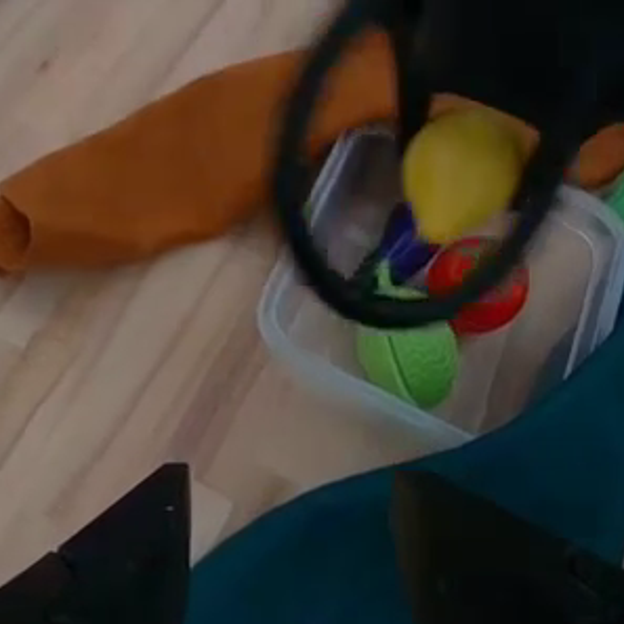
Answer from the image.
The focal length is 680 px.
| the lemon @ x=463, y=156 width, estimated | 44 mm |
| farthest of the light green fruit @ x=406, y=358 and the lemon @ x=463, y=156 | the light green fruit |
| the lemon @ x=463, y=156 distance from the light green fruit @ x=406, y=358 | 121 mm |
